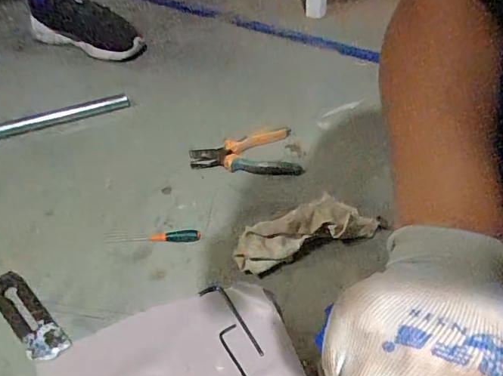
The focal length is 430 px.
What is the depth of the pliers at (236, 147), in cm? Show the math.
Opposite edges: (189, 164), (302, 166)
Real size across the line of sight ≈ 19.7 cm
Size in the image = sqrt((302 - 189)^2 + (166 - 164)^2) = 113 px
Depth = focal length * real size / size in the image = 430 * 19.7 / 113 = 75.0 cm
